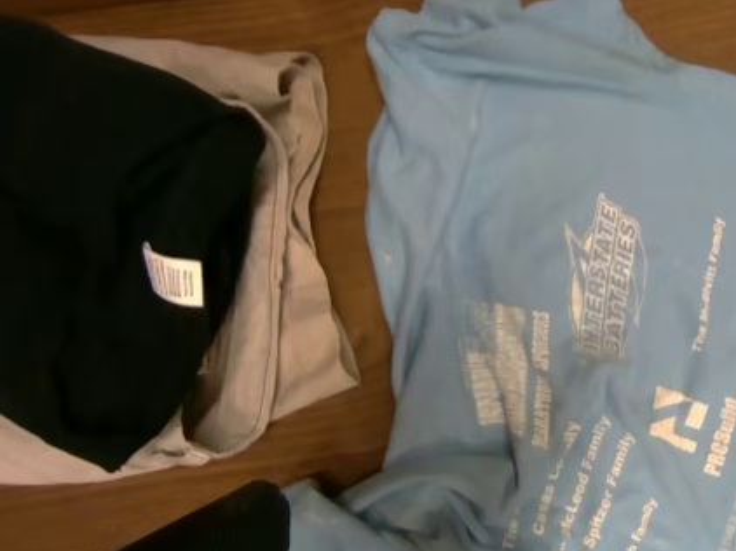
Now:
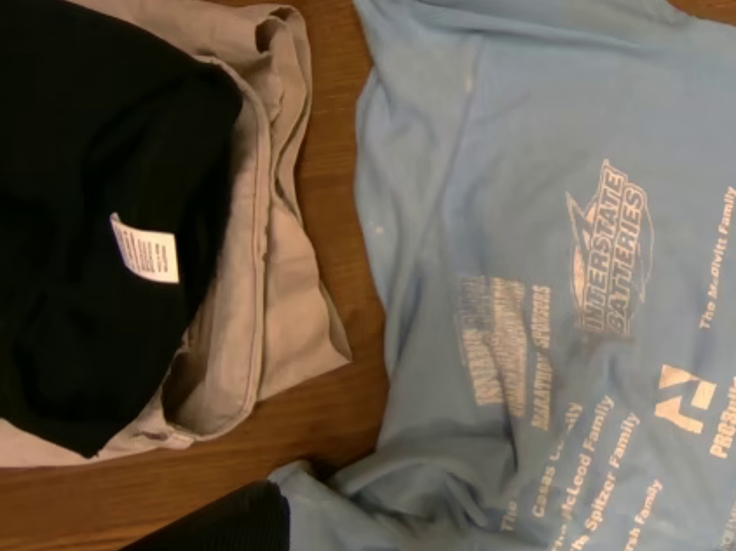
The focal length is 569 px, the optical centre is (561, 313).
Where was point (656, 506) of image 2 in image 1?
[652, 524]
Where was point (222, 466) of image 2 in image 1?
[234, 484]
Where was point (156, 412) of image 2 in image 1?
[175, 429]
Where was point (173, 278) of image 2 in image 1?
[198, 302]
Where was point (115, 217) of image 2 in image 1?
[147, 245]
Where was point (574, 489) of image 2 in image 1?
[573, 506]
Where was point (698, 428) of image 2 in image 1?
[692, 447]
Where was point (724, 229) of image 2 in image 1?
[714, 257]
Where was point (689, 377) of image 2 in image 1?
[682, 398]
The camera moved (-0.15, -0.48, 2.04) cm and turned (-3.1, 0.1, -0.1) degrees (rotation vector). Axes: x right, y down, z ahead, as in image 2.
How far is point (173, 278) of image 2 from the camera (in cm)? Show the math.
Same point in image 1: (198, 302)
Lens distortion: small
Corrected for the turn = (198, 302) rotated by (3.1, -0.1, 0.1) degrees = (196, 270)
Disparity in x = 196 - 173 = 23 px
Pixels from centre = 196 - 561 = -365 px
Depth = (focal length · move right - pixels from centre · move ahead) / disparity = (569 · (-0.15) - (-365) · 2.04) / 23 = (-85.35 - (-744.6)) / 23 = 659.25 / 23 = 28.7 cm
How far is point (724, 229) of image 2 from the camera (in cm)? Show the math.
Same point in image 1: (714, 257)
Lens distortion: small
Corrected for the turn = (714, 257) rotated by (3.1, -0.1, 0.1) degrees = (714, 226)
Disparity in x = 714 - 724 = -10 px
Pixels from centre = 714 - 561 = 153 px
Depth = (focal length · move right - pixels from centre · move ahead) / disparity = (569 · (-0.15) - 153 · 2.04) / (-10) = (-85.35 - 312.12) / (-10) = -397.47 / (-10) = 39.7 cm
